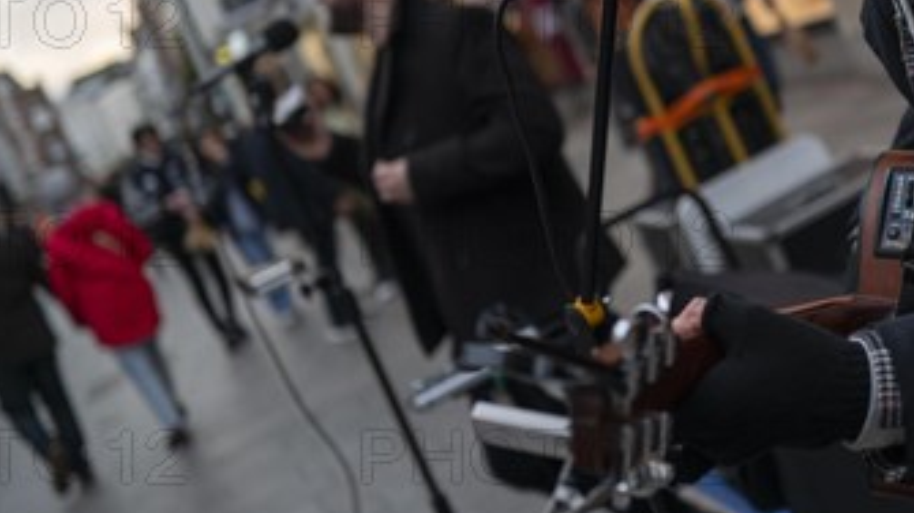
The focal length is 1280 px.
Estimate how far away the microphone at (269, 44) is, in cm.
411.7
